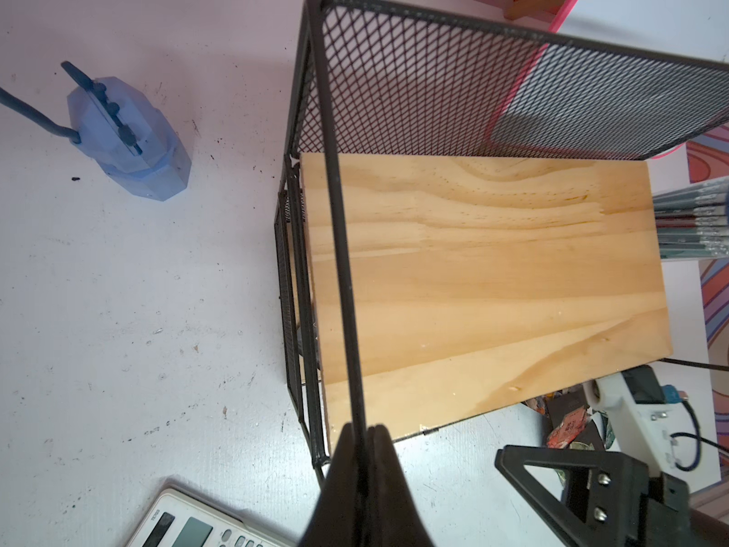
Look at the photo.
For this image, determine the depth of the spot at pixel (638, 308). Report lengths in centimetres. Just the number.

23.2

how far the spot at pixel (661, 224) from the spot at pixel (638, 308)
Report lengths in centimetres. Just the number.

11.7

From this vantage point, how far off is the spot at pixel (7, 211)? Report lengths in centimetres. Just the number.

24.6

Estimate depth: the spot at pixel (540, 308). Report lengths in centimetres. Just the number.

20.3

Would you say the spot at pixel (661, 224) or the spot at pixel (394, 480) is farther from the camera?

spot at pixel (661, 224)

